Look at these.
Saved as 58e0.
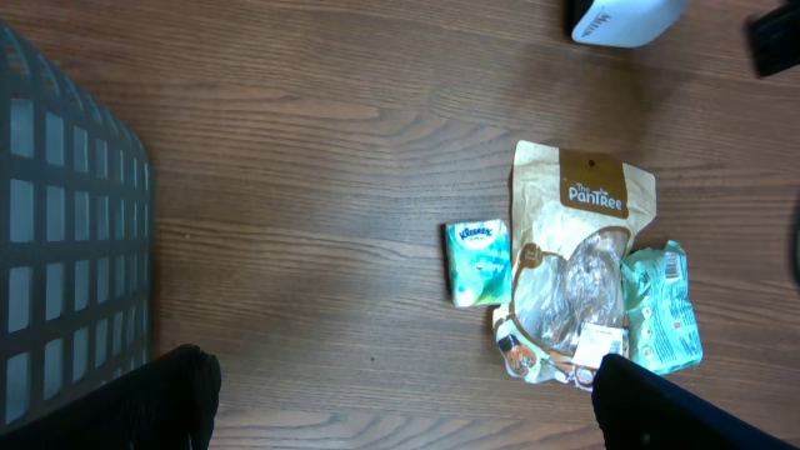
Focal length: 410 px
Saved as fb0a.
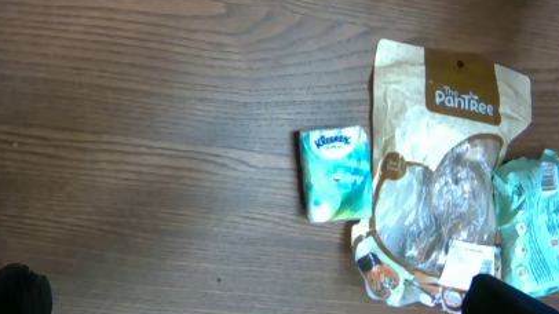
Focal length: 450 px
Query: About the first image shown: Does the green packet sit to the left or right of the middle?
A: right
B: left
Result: A: right
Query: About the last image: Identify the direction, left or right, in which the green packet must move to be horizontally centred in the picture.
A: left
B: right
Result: A: left
